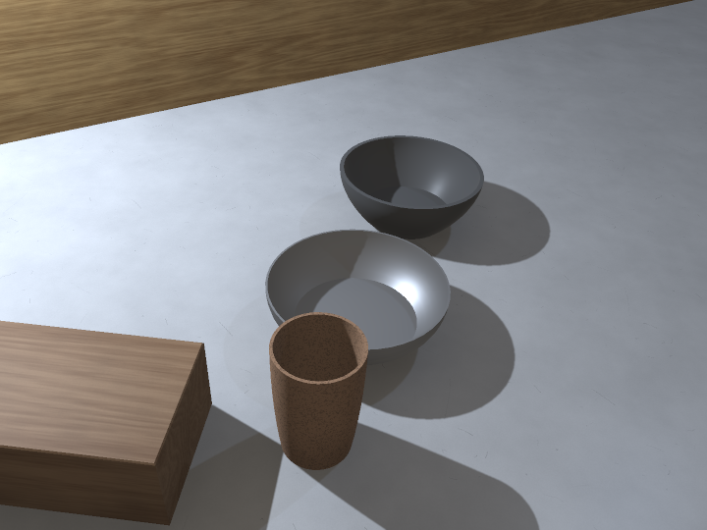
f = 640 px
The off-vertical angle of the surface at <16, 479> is 0°.
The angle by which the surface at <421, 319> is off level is 42°.
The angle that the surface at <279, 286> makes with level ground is 61°.
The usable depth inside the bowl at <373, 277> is 1.3 in.
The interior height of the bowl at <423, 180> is 1.6 in.
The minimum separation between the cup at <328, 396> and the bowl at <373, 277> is 0.6 in.
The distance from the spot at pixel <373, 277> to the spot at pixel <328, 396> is 7.3 in.
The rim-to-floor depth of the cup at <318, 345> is 3.0 in.
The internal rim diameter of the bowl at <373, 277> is 4.9 in.
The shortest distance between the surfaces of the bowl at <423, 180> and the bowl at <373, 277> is 1.0 in.
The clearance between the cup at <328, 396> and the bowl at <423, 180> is 6.6 in.
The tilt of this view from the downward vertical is 52°.
